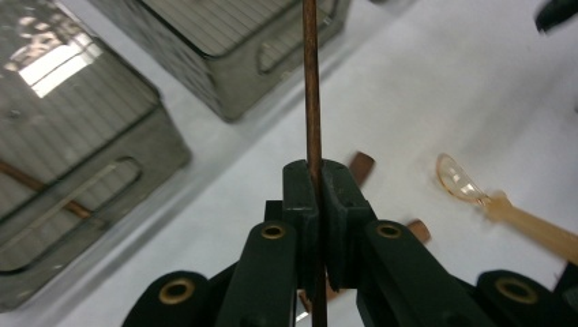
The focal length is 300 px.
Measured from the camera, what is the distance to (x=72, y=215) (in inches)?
7.93

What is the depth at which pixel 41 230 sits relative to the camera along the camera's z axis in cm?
19.8

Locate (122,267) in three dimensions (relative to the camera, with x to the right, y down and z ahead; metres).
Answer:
(-0.111, 0.069, 0.195)

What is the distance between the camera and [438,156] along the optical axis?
233 millimetres

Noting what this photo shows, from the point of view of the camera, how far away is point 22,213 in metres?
0.13

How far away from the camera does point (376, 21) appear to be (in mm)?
285

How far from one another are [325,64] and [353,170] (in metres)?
0.10

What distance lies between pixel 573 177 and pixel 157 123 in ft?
1.00

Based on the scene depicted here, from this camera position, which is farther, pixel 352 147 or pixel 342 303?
pixel 352 147

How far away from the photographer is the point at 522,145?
0.24m

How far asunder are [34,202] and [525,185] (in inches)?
12.25

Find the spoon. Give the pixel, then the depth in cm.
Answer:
(468, 183), 22.5 cm

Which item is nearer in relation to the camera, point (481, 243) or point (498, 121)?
point (481, 243)

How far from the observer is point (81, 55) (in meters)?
0.25

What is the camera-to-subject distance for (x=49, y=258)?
170mm

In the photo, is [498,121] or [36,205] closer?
[36,205]

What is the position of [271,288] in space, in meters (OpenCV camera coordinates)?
(-0.003, 0.023, 0.054)

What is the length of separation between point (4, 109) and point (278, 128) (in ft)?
0.71
